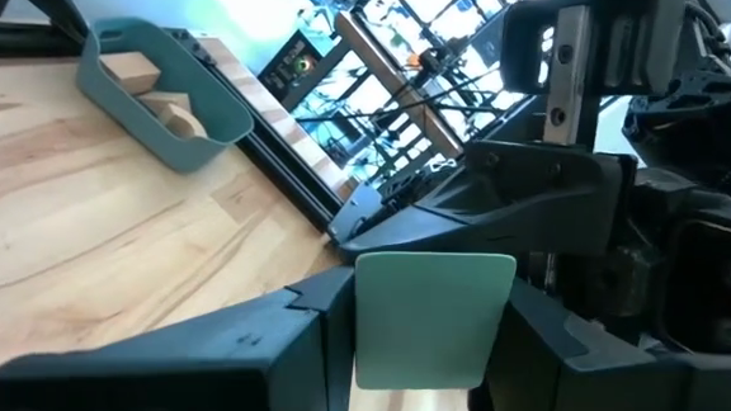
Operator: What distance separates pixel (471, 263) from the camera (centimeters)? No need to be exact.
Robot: around 8 centimeters
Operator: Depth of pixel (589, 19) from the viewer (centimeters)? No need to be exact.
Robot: around 13 centimeters
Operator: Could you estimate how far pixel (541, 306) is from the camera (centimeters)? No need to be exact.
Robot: around 8 centimeters
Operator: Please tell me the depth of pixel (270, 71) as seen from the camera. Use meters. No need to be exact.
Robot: around 2.47 meters
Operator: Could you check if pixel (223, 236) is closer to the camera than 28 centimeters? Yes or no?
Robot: no
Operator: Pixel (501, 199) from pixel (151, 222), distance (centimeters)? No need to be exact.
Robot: around 31 centimeters
